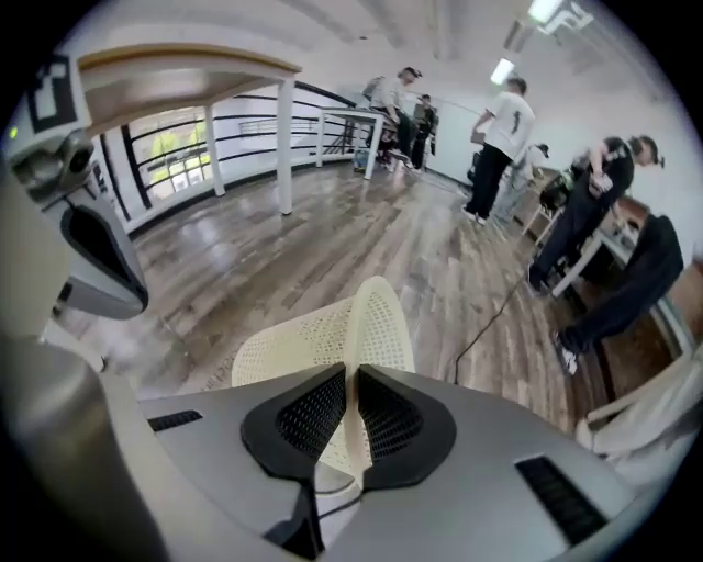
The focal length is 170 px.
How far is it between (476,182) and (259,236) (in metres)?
2.040

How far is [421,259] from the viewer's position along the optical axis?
79.9 centimetres

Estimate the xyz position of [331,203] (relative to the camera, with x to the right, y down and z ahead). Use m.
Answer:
(-0.157, -0.537, 1.062)

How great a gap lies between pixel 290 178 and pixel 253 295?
0.643 m

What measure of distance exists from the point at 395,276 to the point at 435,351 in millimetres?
332

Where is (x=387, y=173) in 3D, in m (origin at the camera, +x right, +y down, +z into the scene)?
(0.501, -1.639, 2.217)

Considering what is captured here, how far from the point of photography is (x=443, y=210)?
4.933 ft

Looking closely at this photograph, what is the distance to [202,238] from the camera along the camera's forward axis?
2.050 ft

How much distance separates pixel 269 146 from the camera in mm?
1264

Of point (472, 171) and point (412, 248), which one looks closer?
point (412, 248)

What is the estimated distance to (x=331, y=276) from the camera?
0.612 m

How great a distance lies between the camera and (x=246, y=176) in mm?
1135

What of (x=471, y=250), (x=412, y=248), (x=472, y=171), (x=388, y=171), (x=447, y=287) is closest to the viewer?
(x=447, y=287)

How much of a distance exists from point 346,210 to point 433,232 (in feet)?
2.015

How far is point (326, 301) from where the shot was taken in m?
0.531

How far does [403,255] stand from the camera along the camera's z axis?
2.602ft

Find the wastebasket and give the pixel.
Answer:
[319, 340]

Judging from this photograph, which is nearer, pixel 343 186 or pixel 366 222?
pixel 366 222
